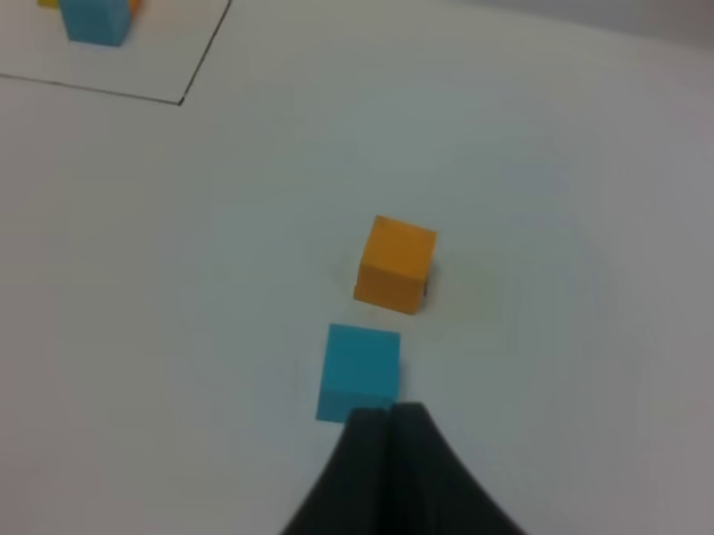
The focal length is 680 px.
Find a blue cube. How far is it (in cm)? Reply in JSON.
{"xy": [360, 372], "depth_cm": 35.5}
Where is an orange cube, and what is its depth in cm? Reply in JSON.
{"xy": [395, 262], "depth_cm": 40.2}
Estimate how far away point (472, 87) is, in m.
0.58
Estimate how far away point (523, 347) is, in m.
0.42
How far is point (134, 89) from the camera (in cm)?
51.8
